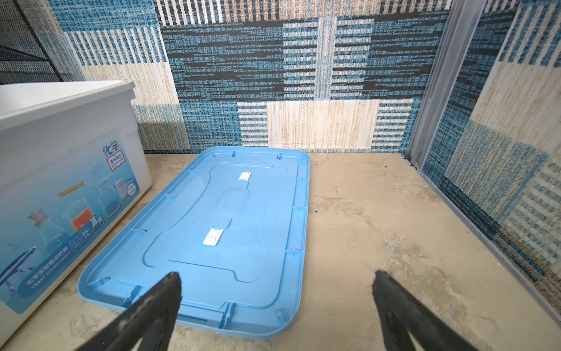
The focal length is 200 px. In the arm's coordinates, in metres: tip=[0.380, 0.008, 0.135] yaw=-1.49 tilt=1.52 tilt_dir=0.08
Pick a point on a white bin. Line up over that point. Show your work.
White bin: pixel (74, 174)
Spot straight below the gripper: below the image
Error right in the image ≈ -0.233 m
Error up in the image ≈ 0.143 m
Image right, in the arm's axes = (cos(yaw), sin(yaw)) = (cos(-1.49), sin(-1.49)) = (0.081, -0.997)
Image up, in the arm's axes = (-sin(yaw), cos(yaw)) = (0.997, 0.081)
Move = error right × image right + error up × image up = -0.233 × (0.081, -0.997) + 0.143 × (0.997, 0.081) = (0.124, 0.244) m
New position = tip + move = (0.380, 0.008) + (0.124, 0.244) = (0.504, 0.252) m
Length of the move = √(0.124² + 0.244²) = 0.274 m
Lined up already (within 0.02 m)? 0.274 ≥ 0.02, so no
